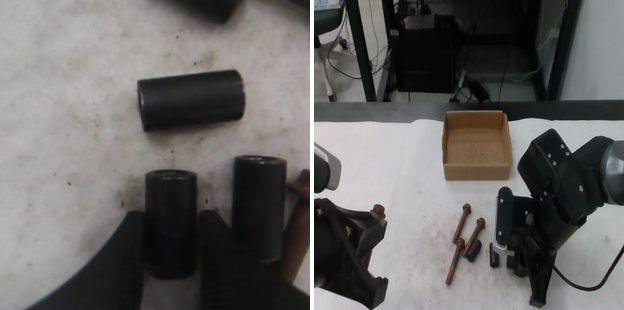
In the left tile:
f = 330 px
What's the depth to pixel (x=79, y=199)?
[1] 18.6cm
[2] 12.1cm
[3] 7.9cm
2
distance pixel (x=149, y=118) and the sleeve at (x=171, y=199)
Measure in centimetres.
2.6cm.
How far into the scene is the sleeve at (x=171, y=199), counting from the camera?
[1] 17.2cm
[2] 4.2cm
[3] 6.7cm
[4] 10.7cm
4
What is the depth value of pixel (x=129, y=137)?
[1] 12.0cm
[2] 25.3cm
[3] 17.4cm
1
How far does the camera sit from pixel (x=149, y=118)?
[1] 10.6cm
[2] 2.6cm
[3] 21.4cm
[4] 5.2cm
1
Does the camera see pixel (x=155, y=233) at a greater distance than pixel (x=126, y=286)?
[1] Yes
[2] No
1
Tell me the distance between pixel (x=155, y=233) and pixel (x=230, y=183).
[1] 3.4cm
[2] 2.1cm
[3] 5.6cm
[4] 9.1cm
1
